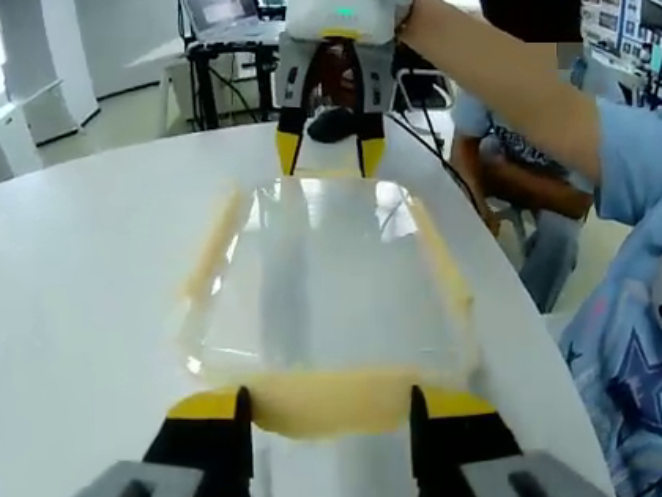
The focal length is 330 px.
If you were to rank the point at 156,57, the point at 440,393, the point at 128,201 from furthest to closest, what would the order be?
the point at 156,57
the point at 128,201
the point at 440,393

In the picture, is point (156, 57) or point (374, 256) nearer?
point (374, 256)

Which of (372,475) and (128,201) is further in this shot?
(128,201)

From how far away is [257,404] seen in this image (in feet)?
0.351

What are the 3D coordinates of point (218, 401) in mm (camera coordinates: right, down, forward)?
(-36, 50, 96)

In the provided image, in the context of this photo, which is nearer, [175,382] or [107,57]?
[175,382]

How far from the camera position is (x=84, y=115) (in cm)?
297.1

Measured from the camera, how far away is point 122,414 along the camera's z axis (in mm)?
194

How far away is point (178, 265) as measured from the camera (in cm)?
30.8

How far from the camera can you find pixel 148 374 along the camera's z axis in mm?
222

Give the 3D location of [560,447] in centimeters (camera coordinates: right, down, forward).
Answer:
(16.3, 14.5, 16.3)

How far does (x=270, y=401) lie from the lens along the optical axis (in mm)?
107

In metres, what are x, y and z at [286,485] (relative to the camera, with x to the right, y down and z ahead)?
(-0.027, 0.148, 0.168)

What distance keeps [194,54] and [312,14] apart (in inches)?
19.76

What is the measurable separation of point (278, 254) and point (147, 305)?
0.446 feet

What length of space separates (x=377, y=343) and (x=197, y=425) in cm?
14.5

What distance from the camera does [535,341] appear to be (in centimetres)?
23.0

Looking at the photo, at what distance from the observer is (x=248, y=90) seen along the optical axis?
9.277 ft

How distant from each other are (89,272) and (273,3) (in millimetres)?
1372

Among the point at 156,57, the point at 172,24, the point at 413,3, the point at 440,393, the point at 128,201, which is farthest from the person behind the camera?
the point at 172,24

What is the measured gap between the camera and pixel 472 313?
0.255m

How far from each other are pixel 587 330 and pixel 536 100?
0.292 meters

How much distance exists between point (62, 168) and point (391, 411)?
742 mm
